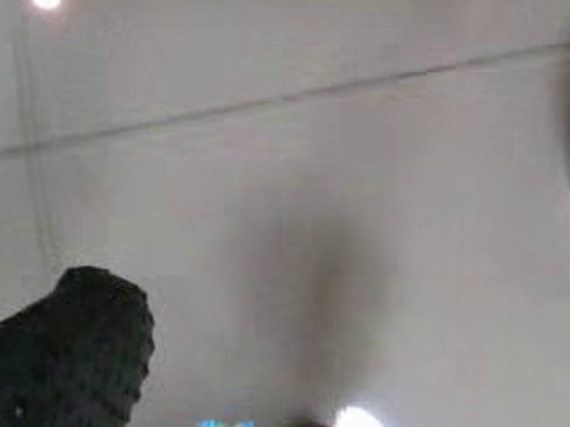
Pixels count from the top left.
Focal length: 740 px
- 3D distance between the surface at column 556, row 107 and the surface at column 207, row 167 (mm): 321
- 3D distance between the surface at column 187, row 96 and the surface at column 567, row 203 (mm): 356
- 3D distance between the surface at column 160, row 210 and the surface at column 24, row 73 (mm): 181
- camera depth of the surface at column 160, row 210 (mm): 652
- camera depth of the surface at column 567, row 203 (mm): 630
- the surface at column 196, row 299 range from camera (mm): 636
